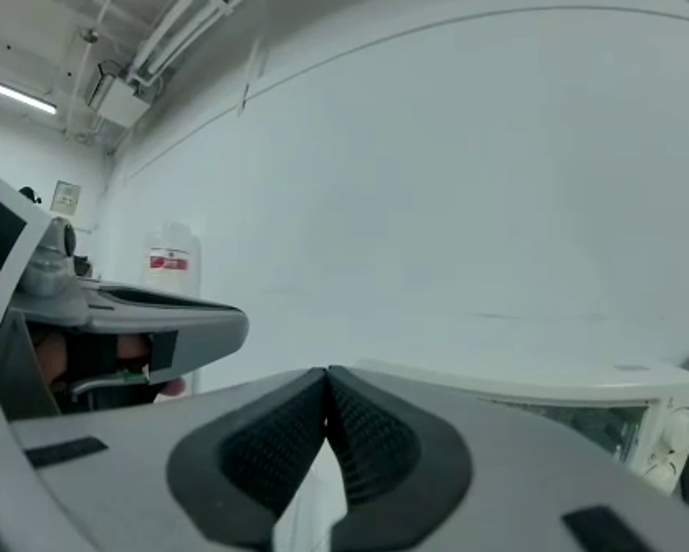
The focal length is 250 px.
<question>Which has the lower depth value, the spot at pixel (448, 161) or the spot at pixel (162, 204)? Tell me briefly.</question>
<answer>Closer: the spot at pixel (448, 161)</answer>
<question>Give me the depth of the spot at pixel (493, 266). Tell me briefly.</question>
<answer>It's about 58.5 centimeters away.</answer>
<question>Depth of the spot at pixel (217, 247) from the viewer? Tell me briefly.</question>
<answer>Maybe 114.3 centimeters.</answer>
<question>Can you see whether the spot at pixel (166, 166) or the spot at pixel (210, 377) is farther from the camera? Tell me briefly.</question>
<answer>The spot at pixel (166, 166) is the farther one.</answer>
<question>How far is the spot at pixel (503, 290) from where the picture was taken? Tell me briefly.</question>
<answer>Approximately 57.0 centimeters.</answer>
<question>how far is the spot at pixel (217, 247) from the spot at pixel (493, 266) in real life
Tell me briefly.</question>
<answer>Roughly 115.8 centimeters.</answer>
<question>Estimate the true distance between the spot at pixel (162, 204) and the spot at pixel (166, 166). Tell me briefly.</question>
<answer>They're about 38.7 centimeters apart.</answer>
<question>How much distance lies between the spot at pixel (448, 161) and the spot at pixel (503, 290), point to point? Tell me briefly.</question>
<answer>The distance is about 38.8 centimeters.</answer>
